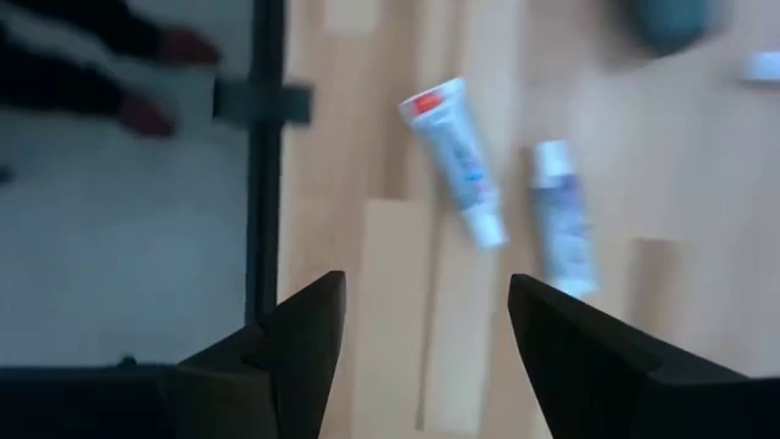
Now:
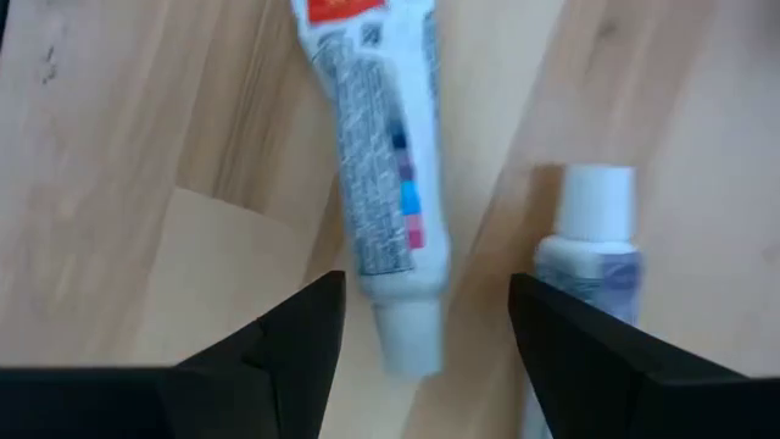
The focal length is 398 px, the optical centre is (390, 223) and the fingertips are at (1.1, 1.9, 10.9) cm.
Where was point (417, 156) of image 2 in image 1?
[471, 158]
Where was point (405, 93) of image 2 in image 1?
[460, 137]
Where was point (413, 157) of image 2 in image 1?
[468, 159]
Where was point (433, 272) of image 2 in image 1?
[492, 201]
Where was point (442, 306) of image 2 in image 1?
[500, 214]
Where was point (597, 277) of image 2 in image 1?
[556, 185]
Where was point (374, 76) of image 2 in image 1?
[447, 133]
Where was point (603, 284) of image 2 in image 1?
[559, 187]
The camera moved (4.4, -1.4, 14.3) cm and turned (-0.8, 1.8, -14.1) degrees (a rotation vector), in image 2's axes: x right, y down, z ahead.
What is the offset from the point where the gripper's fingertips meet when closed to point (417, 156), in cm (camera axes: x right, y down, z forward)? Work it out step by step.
Same point in image 1: (471, 158)
Lens distortion: small
Without the rotation = (471, 158) rotated by (0.8, -1.8, 14.1) degrees = (472, 173)
Disparity in x = 472 - 417 = 55 px
Pixels from centre = 472 - 390 = 82 px
Depth = (focal length * move right - pixels from centre * move ahead) / disparity = (398 * 4.4 - 82 * 14.3) / 55 = (1751.2 - 1172.6) / 55 = 578.6 / 55 = 10.5 cm
Right of the camera = (x - centre x) * depth / focal length = (417 - 390) * 10.5 / 398 = 0.7 cm
Down from the camera = (y - centre y) * depth / focal length = (156 - 223) * 10.5 / 398 = -1.8 cm
From the fingertips = (right, down, depth) - fingertips = (0.7, -1.8, 10.5) - (1.1, 1.9, 10.9) = (-0.4, -3.7, -0.4) cm
Would the fingertips close on that exact spot? no
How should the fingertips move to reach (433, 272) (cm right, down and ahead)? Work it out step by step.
Same point in image 1: (492, 201)
Lens distortion: small
Without the rotation = (492, 201) rotated by (0.8, -1.8, 14.1) degrees = (482, 219)
Disparity in y = 219 - 272 = -53 px
Pixels from centre = 219 - 223 = -4 px
Depth = (focal length * move down - pixels from centre * move ahead) / disparity = (398 * (-1.4) - (-4) * 14.3) / (-53) = (-557.2 - (-57.2)) / (-53) = -500 / (-53) = 9.4 cm
Right of the camera = (x - centre x) * depth / focal length = (433 - 390) * 9.4 / 398 = 1.0 cm
Down from the camera = (y - centre y) * depth / focal length = (272 - 223) * 9.4 / 398 = 1.2 cm
From the fingertips = (right, down, depth) - fingertips = (1.0, 1.2, 9.4) - (1.1, 1.9, 10.9) = (-0.1, -0.7, -1.5) cm
Would the fingertips close on that exact spot? maybe
